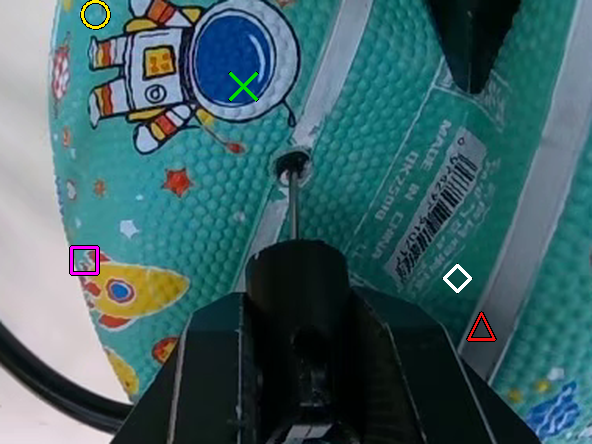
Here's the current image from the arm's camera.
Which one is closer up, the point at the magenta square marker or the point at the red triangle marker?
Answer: It's the point at the red triangle marker.
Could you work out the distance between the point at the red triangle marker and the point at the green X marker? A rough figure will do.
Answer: Estimated: 0.06 meters.
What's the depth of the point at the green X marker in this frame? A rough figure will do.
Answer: That's 0.11 meters.
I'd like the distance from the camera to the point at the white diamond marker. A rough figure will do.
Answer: It's roughly 0.10 meters from the lens.
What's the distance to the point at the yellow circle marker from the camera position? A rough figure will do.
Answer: Close to 0.11 meters.
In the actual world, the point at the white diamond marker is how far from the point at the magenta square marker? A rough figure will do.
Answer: It's about 0.07 meters.
